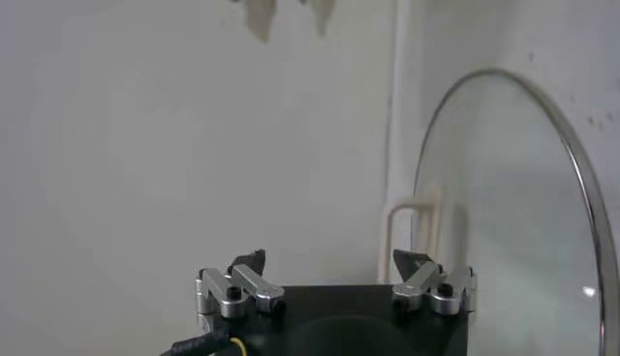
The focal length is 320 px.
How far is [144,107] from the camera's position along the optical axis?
2.022 ft

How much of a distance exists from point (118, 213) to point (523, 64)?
0.72 meters

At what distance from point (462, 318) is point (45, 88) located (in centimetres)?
79.1

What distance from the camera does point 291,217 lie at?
64.2 cm

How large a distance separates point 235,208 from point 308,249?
0.17 meters

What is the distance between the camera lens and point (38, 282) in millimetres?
692

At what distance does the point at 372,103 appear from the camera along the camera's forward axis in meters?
0.60

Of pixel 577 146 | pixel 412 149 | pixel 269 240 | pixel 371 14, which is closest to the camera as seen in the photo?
pixel 577 146

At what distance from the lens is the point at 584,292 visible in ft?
0.50

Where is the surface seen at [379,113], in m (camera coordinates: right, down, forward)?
(0.125, -0.128, 0.602)

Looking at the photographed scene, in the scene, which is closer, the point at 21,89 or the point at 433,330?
the point at 433,330

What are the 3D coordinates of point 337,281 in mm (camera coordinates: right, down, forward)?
(51, 207, 658)

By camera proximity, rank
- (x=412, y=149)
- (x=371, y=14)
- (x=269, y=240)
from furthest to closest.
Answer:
(x=269, y=240) → (x=371, y=14) → (x=412, y=149)

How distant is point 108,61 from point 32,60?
0.483 ft

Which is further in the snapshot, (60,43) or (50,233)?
(50,233)

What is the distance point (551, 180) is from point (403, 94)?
36.2 centimetres

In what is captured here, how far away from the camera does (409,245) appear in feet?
1.45

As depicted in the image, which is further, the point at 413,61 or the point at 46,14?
the point at 46,14

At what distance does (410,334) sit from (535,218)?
116 mm

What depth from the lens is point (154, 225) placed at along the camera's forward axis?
2.157ft

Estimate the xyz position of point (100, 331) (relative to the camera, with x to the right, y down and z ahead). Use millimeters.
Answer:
(-476, 336, 704)

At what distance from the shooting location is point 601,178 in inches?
5.79

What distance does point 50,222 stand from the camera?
0.67m
